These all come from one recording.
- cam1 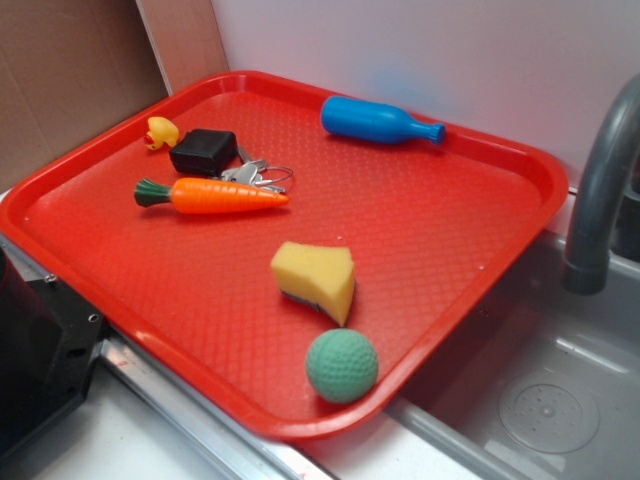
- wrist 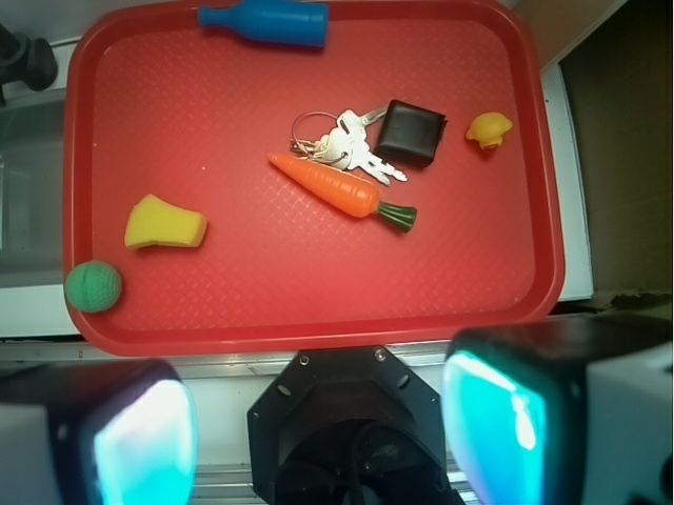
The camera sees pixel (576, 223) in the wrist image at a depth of 30cm.
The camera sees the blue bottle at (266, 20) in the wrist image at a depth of 27cm.
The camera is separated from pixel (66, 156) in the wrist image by 28cm.
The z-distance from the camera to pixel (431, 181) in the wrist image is 29cm.
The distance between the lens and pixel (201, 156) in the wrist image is 29cm.
